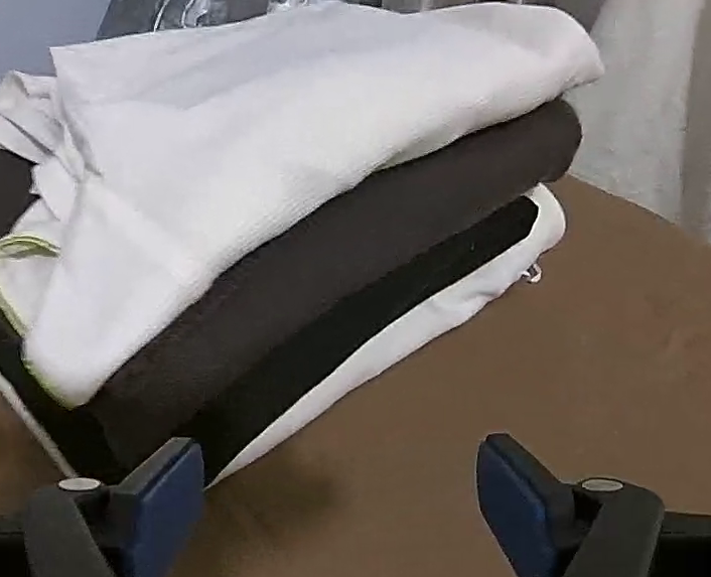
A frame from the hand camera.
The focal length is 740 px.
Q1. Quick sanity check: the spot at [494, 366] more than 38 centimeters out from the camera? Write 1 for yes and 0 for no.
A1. 1

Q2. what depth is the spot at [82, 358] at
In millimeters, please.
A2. Depth: 293 millimeters.

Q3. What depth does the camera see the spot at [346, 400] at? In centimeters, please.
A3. Close to 46.5 centimeters.

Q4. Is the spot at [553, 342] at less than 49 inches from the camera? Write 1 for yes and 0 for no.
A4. 1

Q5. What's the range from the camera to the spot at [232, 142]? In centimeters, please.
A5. Around 34.5 centimeters.

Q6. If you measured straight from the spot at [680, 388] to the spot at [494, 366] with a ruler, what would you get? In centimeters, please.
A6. Around 13.1 centimeters.

